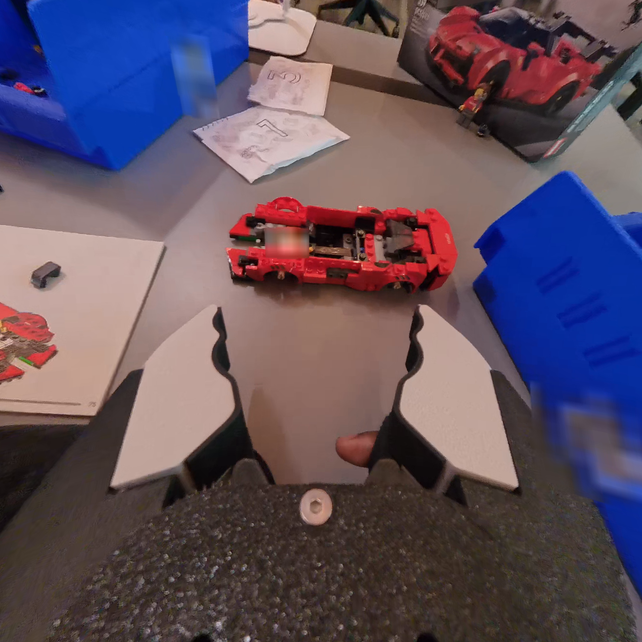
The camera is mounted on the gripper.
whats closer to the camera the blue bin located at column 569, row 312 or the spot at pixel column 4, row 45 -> The blue bin located at column 569, row 312.
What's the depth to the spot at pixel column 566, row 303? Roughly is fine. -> 15 centimetres.
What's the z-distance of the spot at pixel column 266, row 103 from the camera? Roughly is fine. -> 30 centimetres.
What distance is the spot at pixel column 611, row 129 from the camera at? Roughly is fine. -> 40 centimetres.
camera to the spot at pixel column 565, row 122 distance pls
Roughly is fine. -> 29 centimetres.
